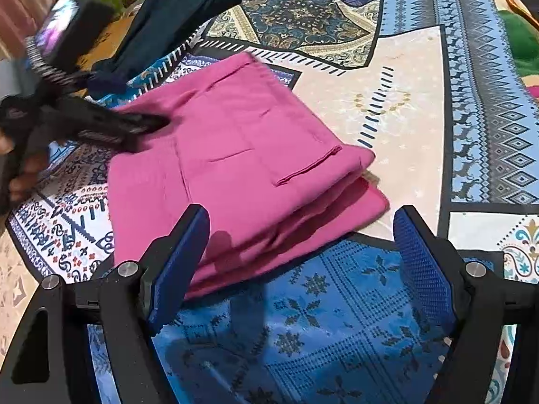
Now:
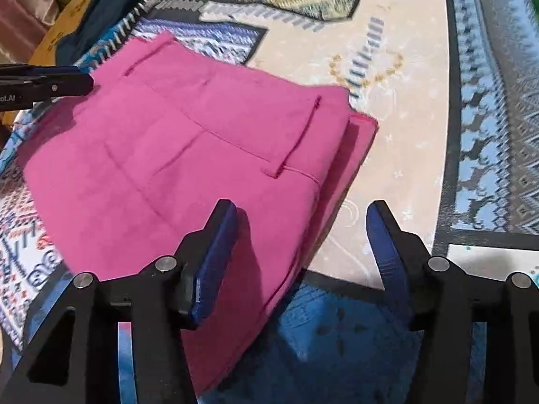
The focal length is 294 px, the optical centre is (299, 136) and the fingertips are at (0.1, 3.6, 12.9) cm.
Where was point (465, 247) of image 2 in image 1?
[462, 213]
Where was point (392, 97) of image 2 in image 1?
[403, 121]
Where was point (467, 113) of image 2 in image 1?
[457, 128]
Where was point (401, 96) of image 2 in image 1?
[409, 119]
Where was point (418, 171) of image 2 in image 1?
[424, 165]
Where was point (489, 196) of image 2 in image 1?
[476, 179]
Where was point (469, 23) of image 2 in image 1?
[460, 69]
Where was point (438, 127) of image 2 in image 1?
[437, 137]
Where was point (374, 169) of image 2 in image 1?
[393, 166]
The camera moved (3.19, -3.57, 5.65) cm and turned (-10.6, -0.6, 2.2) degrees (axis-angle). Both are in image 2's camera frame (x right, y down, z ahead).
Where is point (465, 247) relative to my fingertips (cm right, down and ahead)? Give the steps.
Match in image 1: (462, 213)
Lens distortion: noticeable, but triangulation still works here
Corrected for the turn = (462, 213) rotated by (10.6, 0.6, -2.2) degrees = (463, 151)
Parallax in y = 151 − 247 = -96 px
Pixels from centre = 151 − 136 = 15 px
Depth = (focal length × move down − pixels from centre × move ahead) / parallax = (294 × (-3.57) − 15 × 5.65) / (-96) = (-1049.58 − 84.75) / (-96) = -1134.33 / (-96) = 11.8 cm
Right of the camera ≈ 8.0 cm
Down from the camera ≈ 5.4 cm
From the fingertips = (right, down, depth) − fingertips = (8.0, 5.4, 11.8) − (0.1, 3.6, 12.9) = (7.9, 1.8, -1.1) cm
Between the fingers? no
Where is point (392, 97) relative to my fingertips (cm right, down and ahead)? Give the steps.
Match in image 1: (403, 121)
Lens distortion: small
Corrected for the turn = (403, 121) rotated by (10.6, 0.6, -2.2) degrees = (408, 61)
Parallax in y = 61 − 97 = -36 px
Pixels from centre = 61 − 136 = -75 px
Depth = (focal length × move down − pixels from centre × move ahead) / parallax = (294 × (-3.57) − (-75) × 5.65) / (-36) = (-1049.58 − (-423.75)) / (-36) = -625.83 / (-36) = 17.4 cm
Right of the camera ≈ 5.7 cm
Down from the camera ≈ -2.4 cm
From the fingertips = (right, down, depth) − fingertips = (5.7, -2.4, 17.4) − (0.1, 3.6, 12.9) = (5.6, -6.0, 4.5) cm
Between the fingers? no
